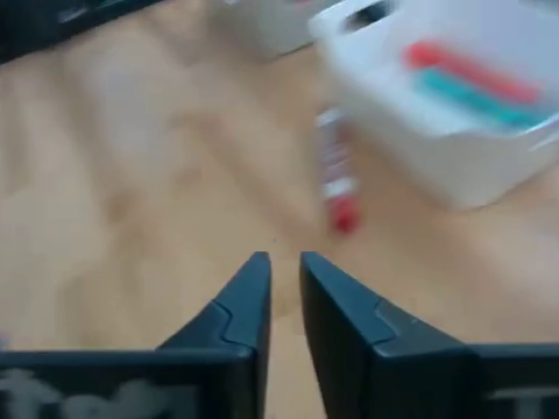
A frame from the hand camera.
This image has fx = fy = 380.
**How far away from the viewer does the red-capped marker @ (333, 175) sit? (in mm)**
296 millimeters

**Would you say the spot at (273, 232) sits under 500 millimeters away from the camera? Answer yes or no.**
yes

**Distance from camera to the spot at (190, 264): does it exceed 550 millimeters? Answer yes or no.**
no

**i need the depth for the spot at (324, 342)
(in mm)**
84 millimeters

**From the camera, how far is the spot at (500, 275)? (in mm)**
254 millimeters

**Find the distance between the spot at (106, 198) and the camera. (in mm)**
323 millimeters

